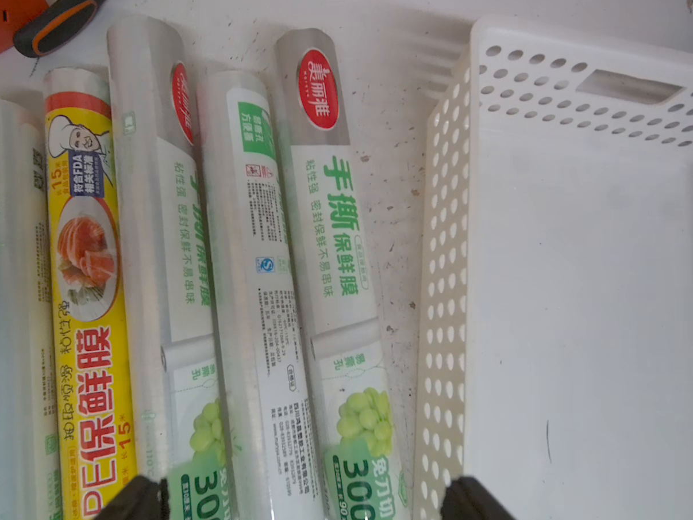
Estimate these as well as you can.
distance from camera to the basket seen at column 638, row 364 = 29 centimeters
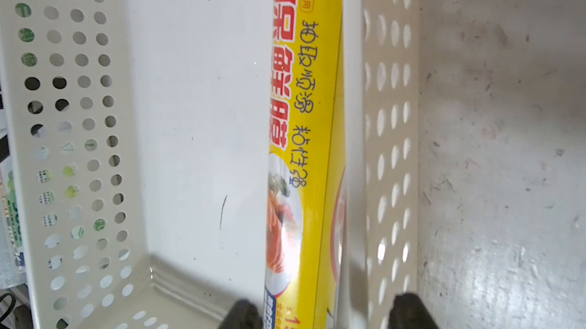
distance from camera to the shallow white plastic basket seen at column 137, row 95 = 27 centimeters
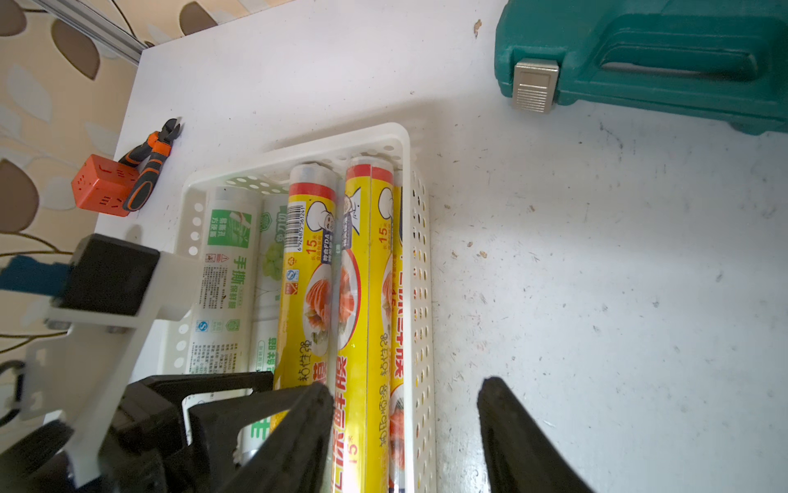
distance from camera to the basket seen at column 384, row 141 = 21 centimeters
